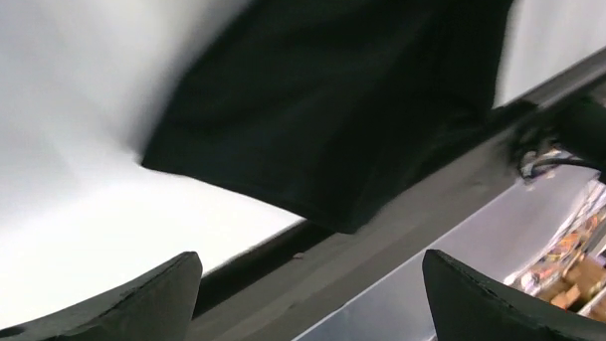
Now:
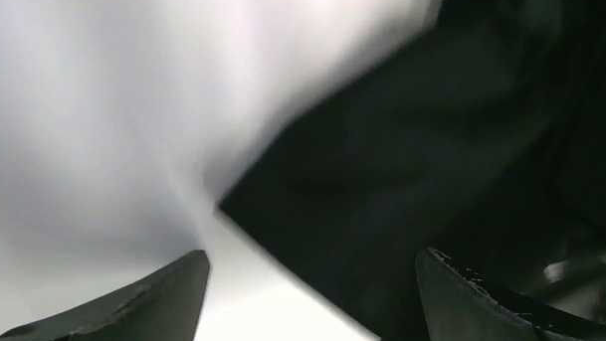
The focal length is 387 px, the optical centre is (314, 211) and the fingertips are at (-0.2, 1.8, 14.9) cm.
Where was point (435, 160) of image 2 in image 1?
[326, 73]
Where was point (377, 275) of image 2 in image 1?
[293, 172]
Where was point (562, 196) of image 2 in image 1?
[446, 84]
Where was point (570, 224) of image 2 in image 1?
[452, 108]
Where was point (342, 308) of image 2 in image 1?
[266, 201]
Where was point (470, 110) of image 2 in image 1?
[352, 23]
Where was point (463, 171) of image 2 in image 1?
[355, 75]
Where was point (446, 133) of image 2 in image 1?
[332, 49]
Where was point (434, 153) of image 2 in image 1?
[324, 67]
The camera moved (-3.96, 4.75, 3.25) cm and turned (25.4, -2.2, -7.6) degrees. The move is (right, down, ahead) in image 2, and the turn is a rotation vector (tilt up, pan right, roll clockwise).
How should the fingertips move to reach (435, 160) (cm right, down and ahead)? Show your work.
Same point in image 1: (326, 73)
Lens distortion: small
With the camera's turn undone = (326, 73) rotated by (-25.4, 2.2, 7.6) degrees = (346, 253)
Parallax in y = 253 − 160 = 93 px
Pixels from centre = 253 − 211 = 42 px
Depth = (focal length × move down − pixels from centre × move ahead) ÷ parallax = (387 × 4.75 − 42 × 3.25) ÷ 93 = (1838.25 − 136.5) ÷ 93 = 1701.75 ÷ 93 = 18.3 cm
Right of the camera = (x − centre x) × depth ÷ focal length = (435 − 314) × 18.3 ÷ 387 = 5.7 cm
Down from the camera = (y − centre y) × depth ÷ focal length = (160 − 211) × 18.3 ÷ 387 = -2.4 cm
From the fingertips = (right, down, depth) − fingertips = (5.7, -2.4, 18.3) − (-0.2, 1.8, 14.9) = (5.9, -4.2, 3.4) cm
Would the fingertips close on that exact spot? no
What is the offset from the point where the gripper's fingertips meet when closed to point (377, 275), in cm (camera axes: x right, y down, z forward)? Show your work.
Same point in image 1: (293, 172)
Lens distortion: small
With the camera's turn undone = (293, 172) rotated by (-25.4, 2.2, 7.6) degrees = (301, 347)
Parallax in x = 301 − 377 = -76 px
Pixels from centre = 301 − 314 = -13 px
Depth = (focal length × move right − pixels from centre × move ahead) ÷ parallax = (387 × (-3.96) − (-13) × 3.25) ÷ (-76) = (-1532.52 − (-42.25)) ÷ (-76) = -1490.27 ÷ (-76) = 19.6 cm
Right of the camera = (x − centre x) × depth ÷ focal length = (377 − 314) × 19.6 ÷ 387 = 3.2 cm
Down from the camera = (y − centre y) × depth ÷ focal length = (275 − 211) × 19.6 ÷ 387 = 3.2 cm
From the fingertips = (right, down, depth) − fingertips = (3.2, 3.2, 19.6) − (-0.2, 1.8, 14.9) = (3.4, 1.4, 4.7) cm
Would the fingertips close on that exact spot? no
